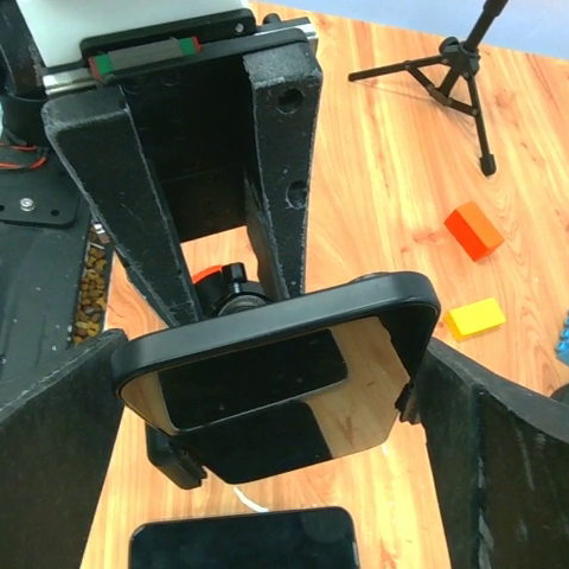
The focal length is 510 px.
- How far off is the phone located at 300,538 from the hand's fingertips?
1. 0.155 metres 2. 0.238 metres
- 2. 0.238 metres
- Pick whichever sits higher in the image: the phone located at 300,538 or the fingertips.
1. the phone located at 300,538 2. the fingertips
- 2. the fingertips
